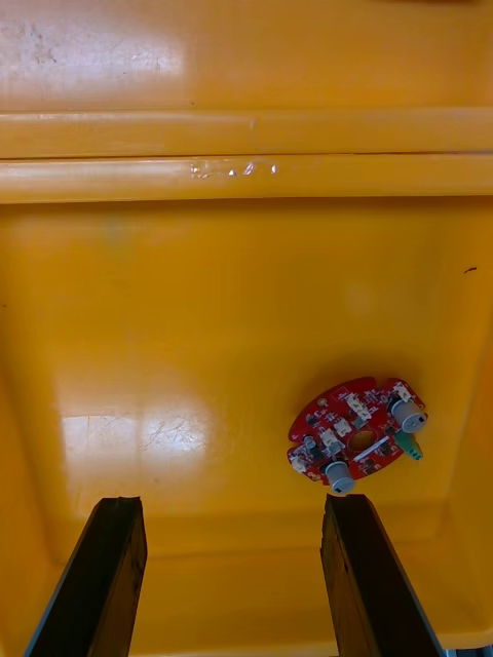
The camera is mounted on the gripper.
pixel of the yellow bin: 248,256
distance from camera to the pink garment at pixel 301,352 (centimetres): not in the image
